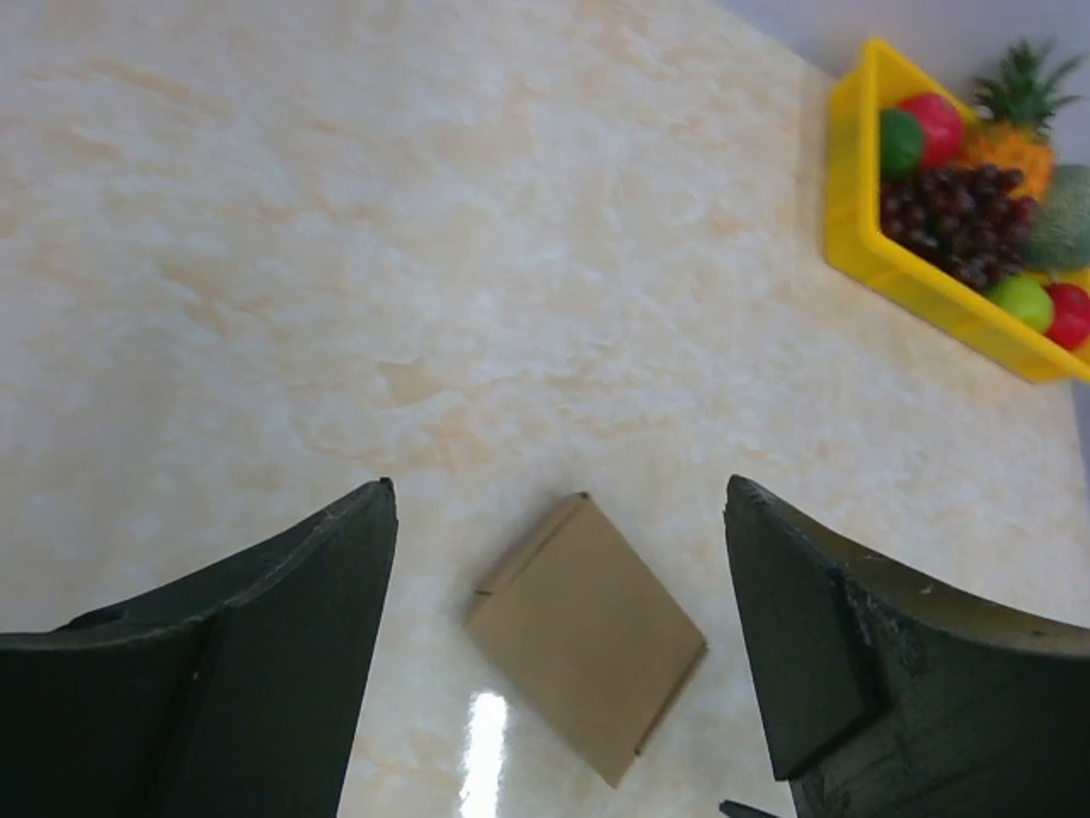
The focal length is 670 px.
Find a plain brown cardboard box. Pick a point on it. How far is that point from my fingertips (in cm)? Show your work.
Where the fingertips would meet: at (558, 495), depth ≈ 14.9 cm
Plain brown cardboard box: at (573, 617), depth ≈ 38.1 cm
Forward = object depth - fingertip depth = 38.1 - 14.9 = 23.2 cm
Right of the fingertips ≈ 1.0 cm
Down from the fingertips ≈ 10.0 cm
Total distance = √(forward² + right² + down²) = √(23.2² + 1.0² + 10.0²) = 25.3 cm
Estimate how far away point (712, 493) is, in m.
0.48
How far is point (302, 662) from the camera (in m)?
0.10
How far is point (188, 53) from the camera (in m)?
0.38
